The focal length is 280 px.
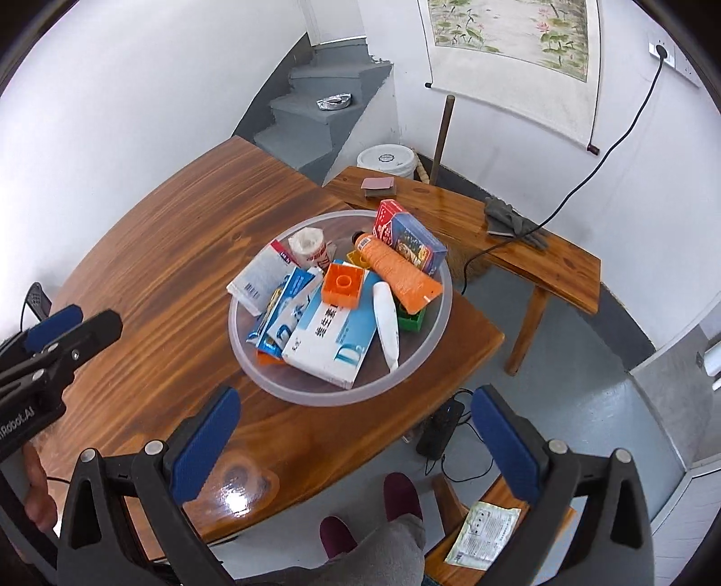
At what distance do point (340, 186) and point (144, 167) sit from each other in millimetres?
1591

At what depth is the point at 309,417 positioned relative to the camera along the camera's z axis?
0.233 metres

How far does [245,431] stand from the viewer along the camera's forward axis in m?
0.234

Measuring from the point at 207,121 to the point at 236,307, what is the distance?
1952mm

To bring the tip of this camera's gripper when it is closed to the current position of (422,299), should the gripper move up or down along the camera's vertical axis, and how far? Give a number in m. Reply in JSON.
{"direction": "up", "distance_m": 0.044}

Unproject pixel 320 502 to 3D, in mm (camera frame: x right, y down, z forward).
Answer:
(-125, 695, 815)

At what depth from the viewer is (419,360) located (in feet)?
0.682

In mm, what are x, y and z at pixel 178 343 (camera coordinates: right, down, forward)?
(-232, 46, 308)

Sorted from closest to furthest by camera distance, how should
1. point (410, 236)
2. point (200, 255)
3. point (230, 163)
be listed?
point (410, 236) → point (200, 255) → point (230, 163)

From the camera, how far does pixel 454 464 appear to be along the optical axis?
0.808 m

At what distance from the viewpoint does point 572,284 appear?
56.5 centimetres

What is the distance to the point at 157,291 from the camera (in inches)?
14.82

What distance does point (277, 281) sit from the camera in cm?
28.5

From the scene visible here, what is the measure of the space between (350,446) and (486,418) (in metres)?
0.153

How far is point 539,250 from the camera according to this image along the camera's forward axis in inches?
25.08

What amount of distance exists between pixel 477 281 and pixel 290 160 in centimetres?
111.1

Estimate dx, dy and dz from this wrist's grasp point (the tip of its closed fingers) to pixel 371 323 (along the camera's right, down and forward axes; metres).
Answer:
(0.012, -0.024, 0.106)

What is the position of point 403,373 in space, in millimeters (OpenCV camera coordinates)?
(36, 49, 204)

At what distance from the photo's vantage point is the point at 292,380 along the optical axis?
0.732 feet

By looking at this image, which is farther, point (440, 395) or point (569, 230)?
point (569, 230)

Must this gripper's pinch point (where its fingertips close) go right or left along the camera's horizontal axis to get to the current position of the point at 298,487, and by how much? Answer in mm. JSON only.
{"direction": "left", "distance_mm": 50}

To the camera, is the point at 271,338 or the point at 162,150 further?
the point at 162,150

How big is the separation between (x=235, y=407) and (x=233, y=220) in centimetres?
41.0

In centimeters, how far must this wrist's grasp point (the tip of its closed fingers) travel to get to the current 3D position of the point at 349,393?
7.8

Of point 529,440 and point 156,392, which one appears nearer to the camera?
point 529,440

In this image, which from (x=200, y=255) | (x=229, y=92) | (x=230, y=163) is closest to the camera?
(x=200, y=255)

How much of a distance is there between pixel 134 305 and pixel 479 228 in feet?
2.786
